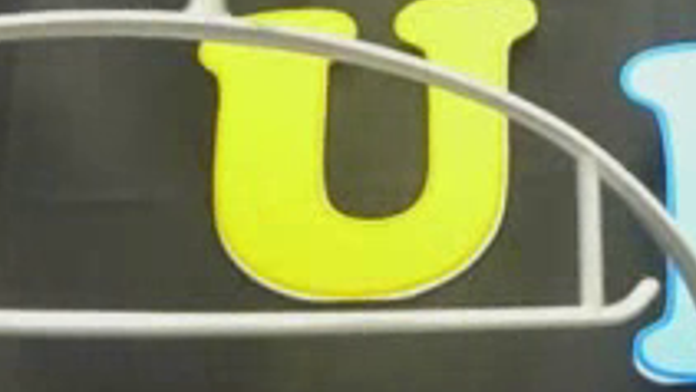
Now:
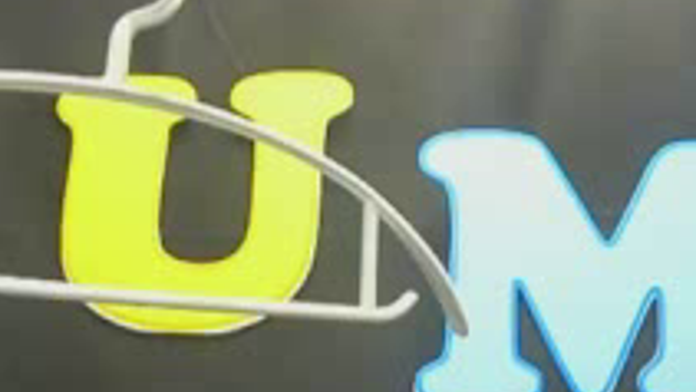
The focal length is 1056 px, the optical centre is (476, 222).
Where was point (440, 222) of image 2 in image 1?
[652, 154]
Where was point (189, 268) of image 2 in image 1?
[362, 225]
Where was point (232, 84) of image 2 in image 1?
[395, 11]
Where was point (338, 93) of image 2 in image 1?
[519, 13]
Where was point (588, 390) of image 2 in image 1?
out of view
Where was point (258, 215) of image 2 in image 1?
[437, 163]
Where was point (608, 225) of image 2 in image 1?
out of view
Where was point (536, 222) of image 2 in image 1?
out of view
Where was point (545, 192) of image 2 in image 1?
out of view
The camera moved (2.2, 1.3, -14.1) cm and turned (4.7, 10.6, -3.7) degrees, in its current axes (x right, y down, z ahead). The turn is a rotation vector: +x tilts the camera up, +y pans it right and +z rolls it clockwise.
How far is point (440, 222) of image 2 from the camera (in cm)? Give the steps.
In image 1: (652, 154)
Lens distortion: too large to triangulate
Depth ≈ 100.9 cm
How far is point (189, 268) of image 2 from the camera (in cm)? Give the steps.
In image 1: (362, 225)
Lens distortion: too large to triangulate
Depth ≈ 100.2 cm
